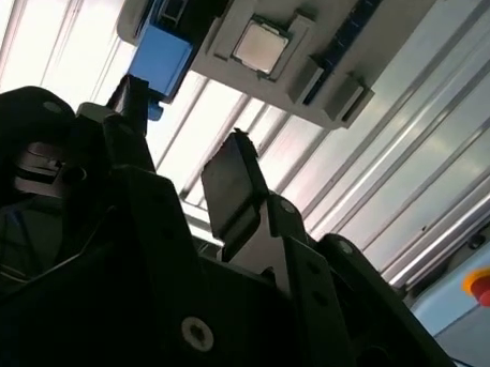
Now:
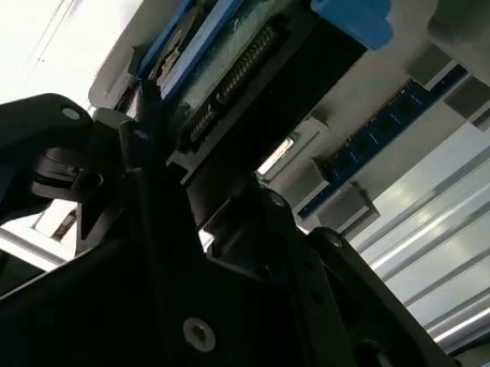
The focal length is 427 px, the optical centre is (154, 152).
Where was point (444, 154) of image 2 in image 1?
[426, 34]
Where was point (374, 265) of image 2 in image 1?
[387, 152]
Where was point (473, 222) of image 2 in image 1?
[468, 95]
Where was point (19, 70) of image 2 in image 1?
[60, 20]
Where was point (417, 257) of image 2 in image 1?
[424, 138]
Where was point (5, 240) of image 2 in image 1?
hidden
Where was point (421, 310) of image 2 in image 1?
[441, 192]
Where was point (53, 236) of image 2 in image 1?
hidden
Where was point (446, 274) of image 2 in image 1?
[455, 151]
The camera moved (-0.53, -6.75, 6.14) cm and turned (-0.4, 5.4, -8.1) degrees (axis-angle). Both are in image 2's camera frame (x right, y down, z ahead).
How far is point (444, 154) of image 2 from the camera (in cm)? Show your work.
Match in image 1: (426, 34)
Lens distortion: small
Without the rotation = (426, 34) rotated by (0.4, -5.4, 8.1) degrees = (386, 72)
Disparity in y = 72 - 154 = -82 px
Pixels from centre = 72 - 152 = -80 px
Depth = (focal length * move down - pixels from centre * move ahead) / disparity = (427 * (-6.75) - (-80) * 6.14) / (-82) = (-2882.25 - (-491.2)) / (-82) = -2391.05 / (-82) = 29.2 cm
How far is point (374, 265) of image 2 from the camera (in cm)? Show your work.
Match in image 1: (387, 152)
Lens distortion: small
Without the rotation = (387, 152) rotated by (0.4, -5.4, 8.1) degrees = (335, 178)
Disparity in y = 178 - 265 = -87 px
Pixels from centre = 178 - 152 = 26 px
Depth = (focal length * move down - pixels from centre * move ahead) / disparity = (427 * (-6.75) - 26 * 6.14) / (-87) = (-2882.25 - 159.64) / (-87) = -3041.89 / (-87) = 35.0 cm
